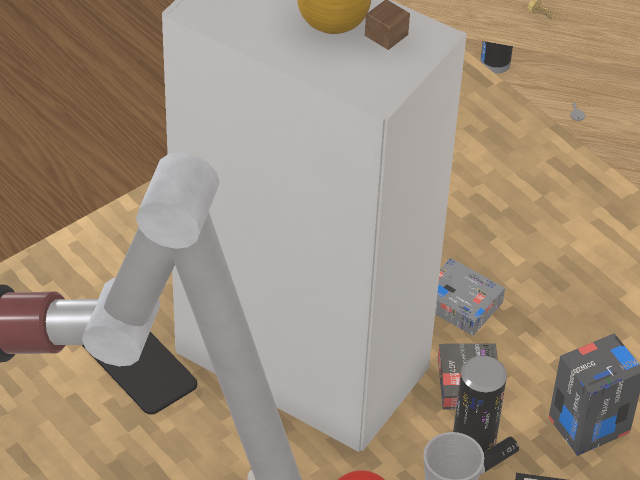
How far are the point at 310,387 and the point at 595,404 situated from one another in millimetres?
335

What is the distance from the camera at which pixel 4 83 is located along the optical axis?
3843 mm

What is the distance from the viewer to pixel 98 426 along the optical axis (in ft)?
7.849

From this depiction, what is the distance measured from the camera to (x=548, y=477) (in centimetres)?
234.4

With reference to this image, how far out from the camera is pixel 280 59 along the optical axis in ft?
6.624

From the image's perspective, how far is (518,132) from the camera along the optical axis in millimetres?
2750

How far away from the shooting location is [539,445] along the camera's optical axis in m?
2.392

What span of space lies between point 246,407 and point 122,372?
0.555 m

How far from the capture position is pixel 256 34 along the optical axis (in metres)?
2.043

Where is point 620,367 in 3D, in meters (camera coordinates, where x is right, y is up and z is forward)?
(0.351, -0.149, 2.320)

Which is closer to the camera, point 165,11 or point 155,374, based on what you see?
point 165,11

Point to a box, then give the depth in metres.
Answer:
[595, 394], 2.298 metres

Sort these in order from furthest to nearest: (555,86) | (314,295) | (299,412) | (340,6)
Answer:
(555,86) → (299,412) → (314,295) → (340,6)

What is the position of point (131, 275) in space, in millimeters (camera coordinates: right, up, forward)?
(-172, -32, 1807)

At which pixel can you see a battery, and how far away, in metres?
(499, 453), 2.359 metres

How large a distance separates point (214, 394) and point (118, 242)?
0.281m

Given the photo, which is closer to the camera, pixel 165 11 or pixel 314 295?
pixel 165 11

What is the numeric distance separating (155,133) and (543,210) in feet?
4.195

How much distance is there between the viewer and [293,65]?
2014mm
